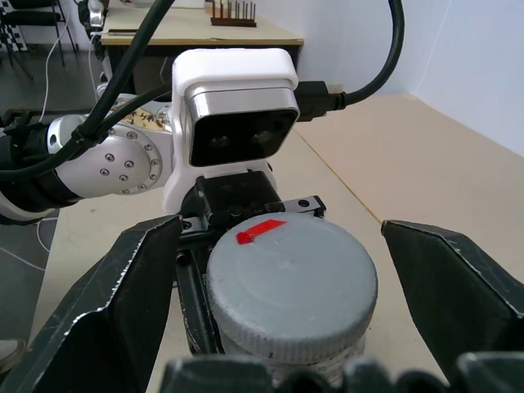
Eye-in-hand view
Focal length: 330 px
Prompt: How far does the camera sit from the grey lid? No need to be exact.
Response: about 9 cm

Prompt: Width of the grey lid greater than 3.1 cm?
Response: yes

